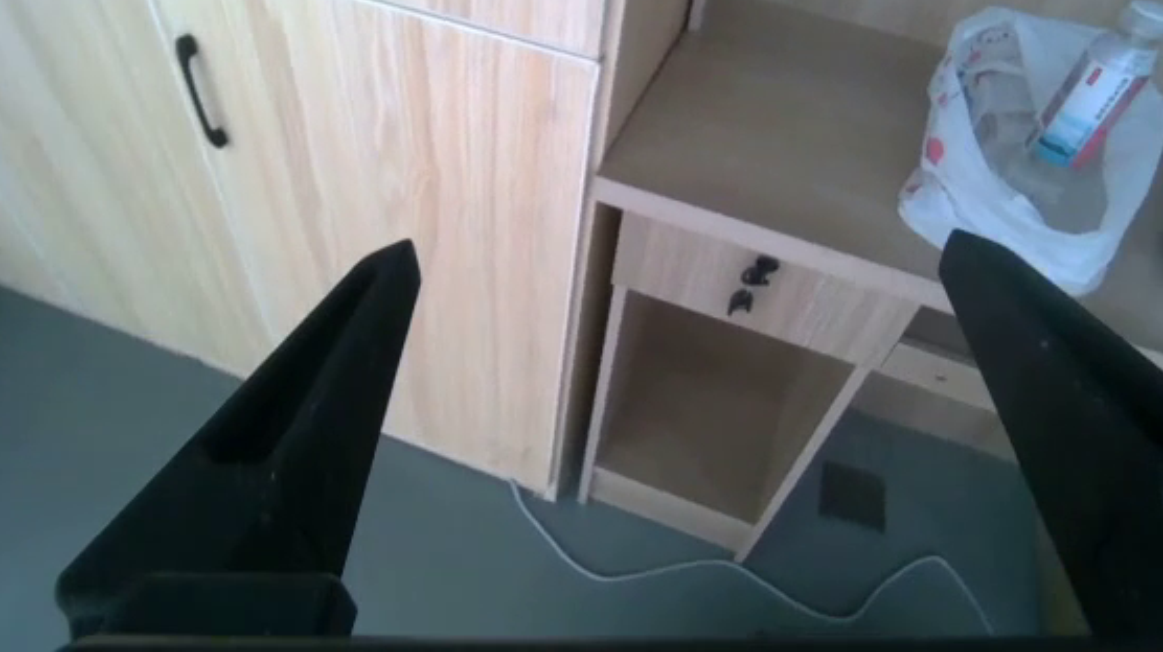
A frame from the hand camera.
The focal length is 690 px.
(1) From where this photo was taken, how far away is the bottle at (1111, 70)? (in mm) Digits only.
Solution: 551
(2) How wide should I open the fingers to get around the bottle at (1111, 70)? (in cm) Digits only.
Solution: 5.2
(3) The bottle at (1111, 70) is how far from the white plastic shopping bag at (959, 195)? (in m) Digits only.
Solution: 0.164
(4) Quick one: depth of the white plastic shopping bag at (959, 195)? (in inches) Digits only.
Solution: 21.6
